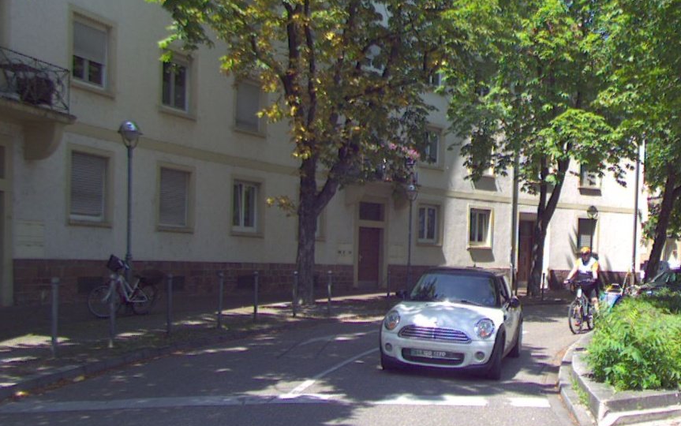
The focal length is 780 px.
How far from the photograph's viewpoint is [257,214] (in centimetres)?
2513

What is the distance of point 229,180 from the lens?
24005mm

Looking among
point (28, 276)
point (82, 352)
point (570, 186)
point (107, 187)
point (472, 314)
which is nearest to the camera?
point (472, 314)

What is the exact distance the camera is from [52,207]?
18.5 metres

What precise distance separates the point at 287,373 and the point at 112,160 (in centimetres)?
1168

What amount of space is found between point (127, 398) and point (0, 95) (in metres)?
9.39

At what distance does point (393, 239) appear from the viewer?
98.3 feet

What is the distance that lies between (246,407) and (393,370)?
3087mm

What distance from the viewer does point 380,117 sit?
25.2 m

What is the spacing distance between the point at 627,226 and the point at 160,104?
2457 centimetres

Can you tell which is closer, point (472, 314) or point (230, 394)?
point (230, 394)

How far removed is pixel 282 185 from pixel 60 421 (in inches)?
739

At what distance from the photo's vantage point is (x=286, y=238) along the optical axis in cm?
2598

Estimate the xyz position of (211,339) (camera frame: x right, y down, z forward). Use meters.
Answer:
(-2.20, 2.11, 13.81)

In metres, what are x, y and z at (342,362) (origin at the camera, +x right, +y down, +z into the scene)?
(0.05, 2.03, 10.98)

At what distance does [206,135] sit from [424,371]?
14.3m

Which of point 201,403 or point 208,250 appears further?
point 208,250

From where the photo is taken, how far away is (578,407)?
7.83 m

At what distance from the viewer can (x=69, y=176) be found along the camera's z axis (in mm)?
18955

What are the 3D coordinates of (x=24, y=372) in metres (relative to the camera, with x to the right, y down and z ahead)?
(-3.57, 1.78, 9.40)

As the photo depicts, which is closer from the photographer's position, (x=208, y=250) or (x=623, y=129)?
(x=623, y=129)

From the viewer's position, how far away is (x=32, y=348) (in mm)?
11269

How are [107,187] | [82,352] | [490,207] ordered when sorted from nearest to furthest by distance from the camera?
[82,352], [107,187], [490,207]
